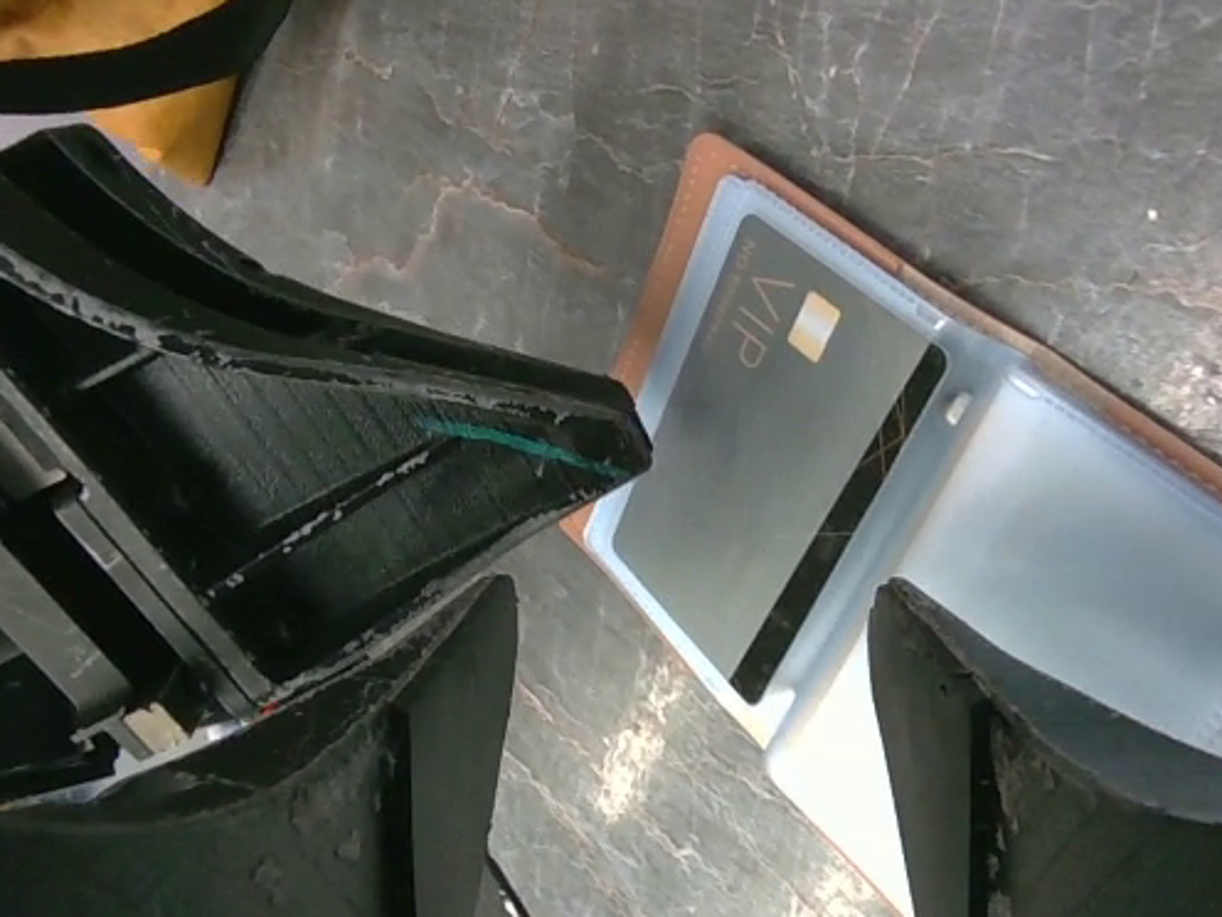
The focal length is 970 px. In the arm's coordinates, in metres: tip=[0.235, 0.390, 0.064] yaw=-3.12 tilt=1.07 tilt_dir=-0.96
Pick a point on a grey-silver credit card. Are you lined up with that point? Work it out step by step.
Grey-silver credit card: pixel (801, 390)
Spot straight below the gripper: (852, 568)
Error right in the image ≈ -0.010 m
Error up in the image ≈ 0.033 m
Image right, in the arm's axes = (cos(yaw), sin(yaw)) = (cos(-3.12), sin(-3.12)) = (-1.000, -0.022)
Image up, in the arm's axes = (-sin(yaw), cos(yaw)) = (0.022, -1.000)
Move = error right × image right + error up × image up = -0.010 × (-1.000, -0.022) + 0.033 × (0.022, -1.000) = (0.011, -0.033) m
New position = tip + move = (0.235, 0.390) + (0.011, -0.033) = (0.246, 0.357) m
Length of the move = √(0.011² + (-0.033)²) = 0.035 m
Lined up (within 0.02 m)? 0.035 ≥ 0.02, so no
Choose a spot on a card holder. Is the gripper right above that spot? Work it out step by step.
Card holder: pixel (1114, 558)
Spot straight below the gripper: (852, 568)
Error right in the image ≈ 0.048 m
Error up in the image ≈ 0.007 m
Image right, in the arm's axes = (cos(yaw), sin(yaw)) = (cos(-3.12), sin(-3.12)) = (-1.000, -0.022)
Image up, in the arm's axes = (-sin(yaw), cos(yaw)) = (0.022, -1.000)
Move = error right × image right + error up × image up = 0.048 × (-1.000, -0.022) + 0.007 × (0.022, -1.000) = (-0.048, -0.008) m
New position = tip + move = (0.235, 0.390) + (-0.048, -0.008) = (0.187, 0.382) m
Length of the move = √((-0.048)² + (-0.008)²) = 0.049 m
Lined up (within 0.02 m)? 0.049 ≥ 0.02, so no
